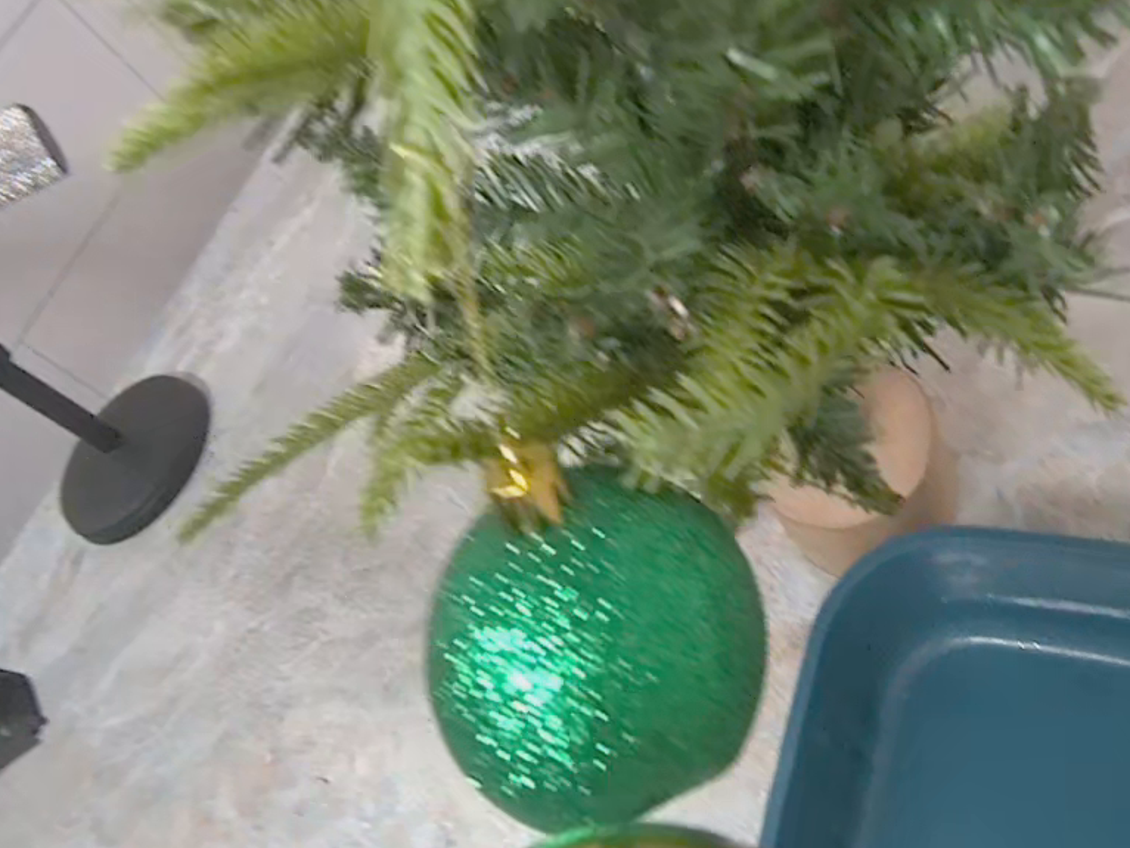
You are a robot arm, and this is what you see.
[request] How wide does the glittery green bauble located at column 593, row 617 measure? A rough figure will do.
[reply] I'd say 5 cm.
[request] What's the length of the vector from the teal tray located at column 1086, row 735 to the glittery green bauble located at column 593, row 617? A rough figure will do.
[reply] roughly 28 cm
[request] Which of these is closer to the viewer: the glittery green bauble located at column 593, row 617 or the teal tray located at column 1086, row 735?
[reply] The glittery green bauble, by the look of it.
